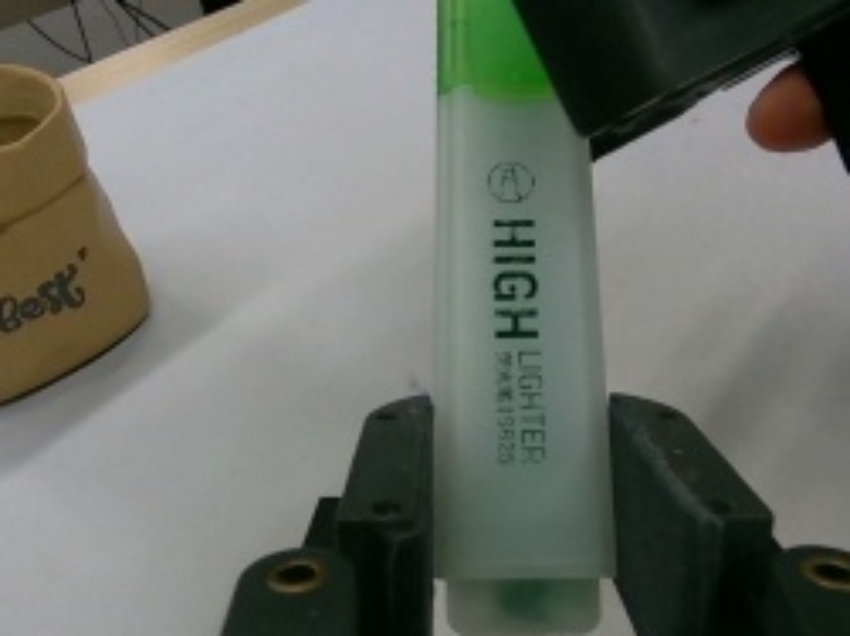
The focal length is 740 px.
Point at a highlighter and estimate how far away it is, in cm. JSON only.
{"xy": [523, 438], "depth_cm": 8.6}
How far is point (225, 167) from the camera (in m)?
0.337
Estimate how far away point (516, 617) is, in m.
0.087
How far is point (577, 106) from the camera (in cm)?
9.8
